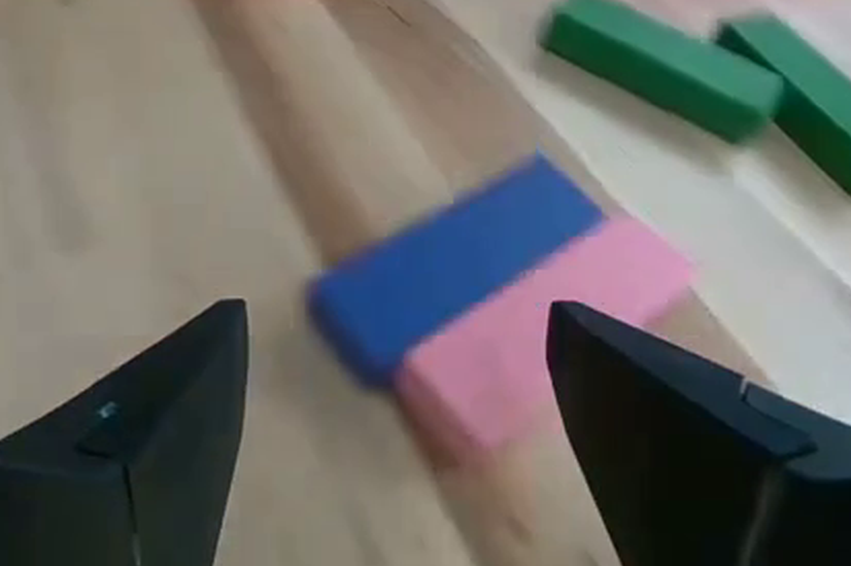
### Should a hand pushing the green block located at (689,77) toward the gripper rest on its left side, camera's view?
no

### Imagine wiping the image blank with a sideways stroke beginning at the right border. Does the green block located at (689,77) vanish ahead of the centre point?
yes

